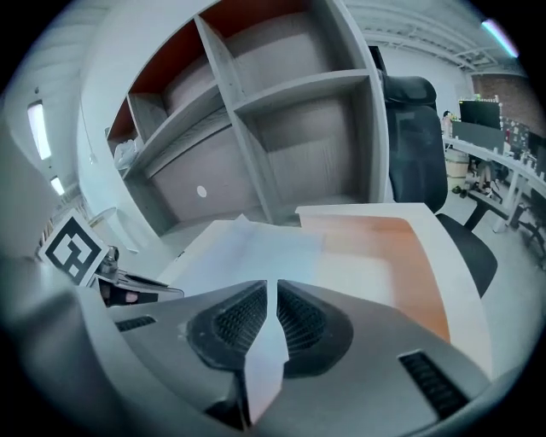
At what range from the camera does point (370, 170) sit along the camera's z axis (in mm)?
234

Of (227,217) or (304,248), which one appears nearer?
(304,248)

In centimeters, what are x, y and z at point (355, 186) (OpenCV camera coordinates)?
(24.8, -9.4, 33.6)

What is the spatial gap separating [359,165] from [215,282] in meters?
0.433

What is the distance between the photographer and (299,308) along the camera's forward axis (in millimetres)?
71

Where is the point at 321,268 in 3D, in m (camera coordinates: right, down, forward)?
(0.079, 0.080, 0.189)

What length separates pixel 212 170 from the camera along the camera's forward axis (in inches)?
16.38

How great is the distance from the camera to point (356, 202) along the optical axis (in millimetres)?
309

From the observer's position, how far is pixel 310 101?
24.3 cm

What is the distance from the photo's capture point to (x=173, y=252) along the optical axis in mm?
364

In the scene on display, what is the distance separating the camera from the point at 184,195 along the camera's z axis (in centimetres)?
51.1

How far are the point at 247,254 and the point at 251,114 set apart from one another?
31.6 centimetres

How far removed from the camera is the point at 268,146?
332mm

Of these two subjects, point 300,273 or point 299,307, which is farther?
point 300,273

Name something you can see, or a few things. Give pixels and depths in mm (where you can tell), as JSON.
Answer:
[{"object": "paper", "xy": [257, 247], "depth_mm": 268}, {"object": "folder", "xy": [392, 247]}]

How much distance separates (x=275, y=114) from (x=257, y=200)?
0.269 meters

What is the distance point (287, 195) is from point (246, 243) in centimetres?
20.9

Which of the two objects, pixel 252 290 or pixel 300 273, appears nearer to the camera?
pixel 252 290
